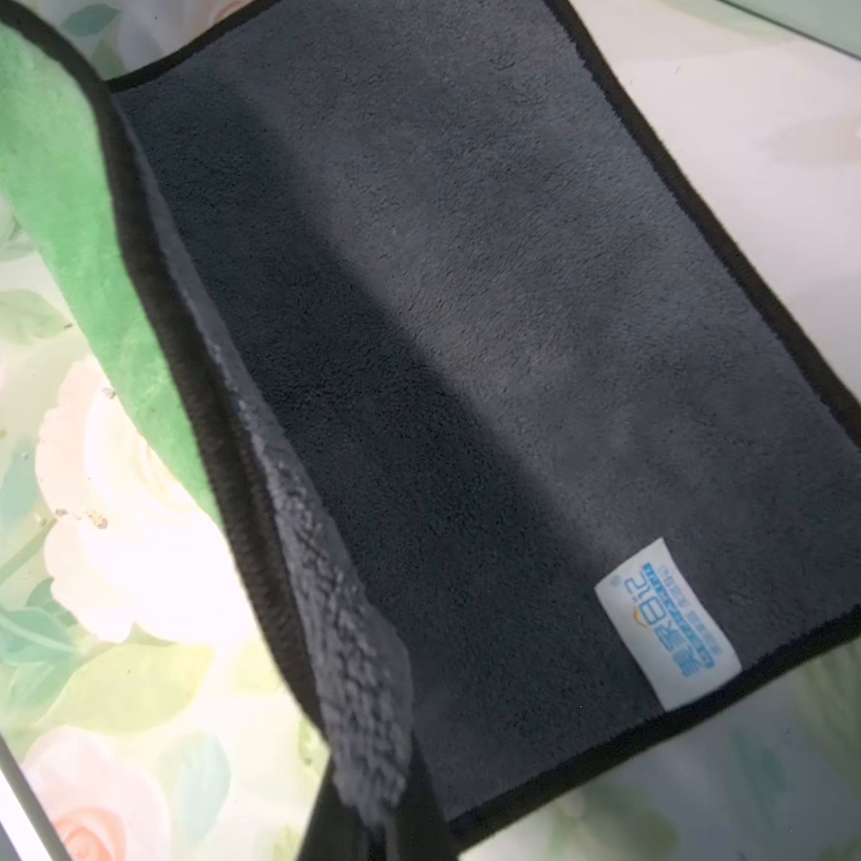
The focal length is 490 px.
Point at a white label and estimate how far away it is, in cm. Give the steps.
Location: (664, 624)
Opposite edges: (628, 650), (702, 604)
Apparent size = sqrt((702 - 628)**2 + (650 - 604)**2) = 87 px
Physical size ~ 2.6 cm
Depth = focal length * physical size / apparent size = 490 * 2.6 / 87 = 14.6 cm
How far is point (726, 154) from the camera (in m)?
0.174
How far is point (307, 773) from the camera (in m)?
0.163
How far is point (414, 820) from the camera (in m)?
0.065
